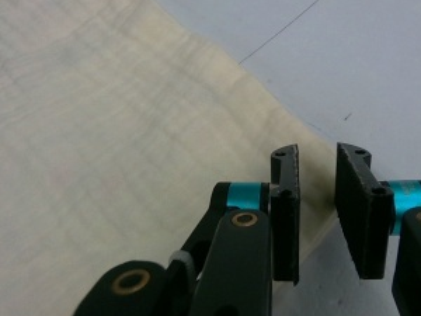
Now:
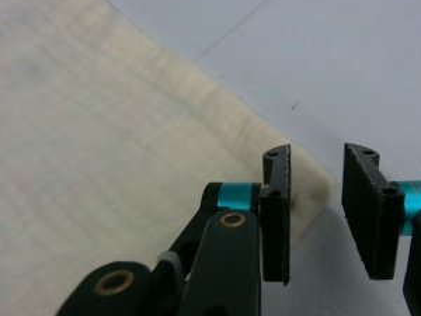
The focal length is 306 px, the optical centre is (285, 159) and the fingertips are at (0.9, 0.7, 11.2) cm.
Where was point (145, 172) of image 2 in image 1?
[174, 165]
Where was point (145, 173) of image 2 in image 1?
[174, 166]
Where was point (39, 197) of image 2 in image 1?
[74, 191]
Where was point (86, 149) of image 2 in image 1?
[118, 140]
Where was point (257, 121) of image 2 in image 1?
[284, 114]
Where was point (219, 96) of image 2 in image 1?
[247, 84]
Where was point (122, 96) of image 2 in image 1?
[152, 82]
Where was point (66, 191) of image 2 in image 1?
[100, 185]
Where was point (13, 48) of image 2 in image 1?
[47, 32]
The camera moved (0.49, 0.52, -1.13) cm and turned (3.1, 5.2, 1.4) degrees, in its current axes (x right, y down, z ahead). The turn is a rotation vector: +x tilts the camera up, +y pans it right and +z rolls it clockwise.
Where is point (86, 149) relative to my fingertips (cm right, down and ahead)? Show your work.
Match in image 1: (118, 140)
Lens distortion: small
Without the rotation = (118, 140) rotated by (-3.1, -5.2, -1.4) degrees = (80, 161)
Disparity in y = 161 - 149 = 12 px
Pixels from centre = 161 - 159 = 2 px
Depth = (focal length · move down - pixels from centre · move ahead) / disparity = (306 · 0.52 - 2 · (-1.13)) / 12 = (159.12 - (-2.26)) / 12 = 161.38 / 12 = 13.4 cm
Right of the camera = (x - centre x) · depth / focal length = (86 - 285) · 13.4 / 306 = -8.7 cm
Down from the camera = (y - centre y) · depth / focal length = (149 - 159) · 13.4 / 306 = -0.4 cm
From the fingertips = (right, down, depth) - fingertips = (-8.7, -0.4, 13.4) - (0.9, 0.7, 11.2) = (-9.6, -1.1, 2.2) cm
Is that point where the fingertips would close? no
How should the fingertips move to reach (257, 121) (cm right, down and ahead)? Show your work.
Match in image 1: (284, 114)
Lens distortion: small
Without the rotation = (284, 114) rotated by (-3.1, -5.2, -1.4) degrees = (255, 131)
Disparity in y = 131 - 121 = 10 px
Pixels from centre = 131 - 159 = -28 px
Depth = (focal length · move down - pixels from centre · move ahead) / disparity = (306 · 0.52 - (-28) · (-1.13)) / 10 = (159.12 - 31.64) / 10 = 127.48 / 10 = 12.7 cm
Right of the camera = (x - centre x) · depth / focal length = (257 - 285) · 12.7 / 306 = -1.2 cm
Down from the camera = (y - centre y) · depth / focal length = (121 - 159) · 12.7 / 306 = -1.6 cm
From the fingertips = (right, down, depth) - fingertips = (-1.2, -1.6, 12.7) - (0.9, 0.7, 11.2) = (-2.1, -2.3, 1.5) cm
Is that point where the fingertips would close? no
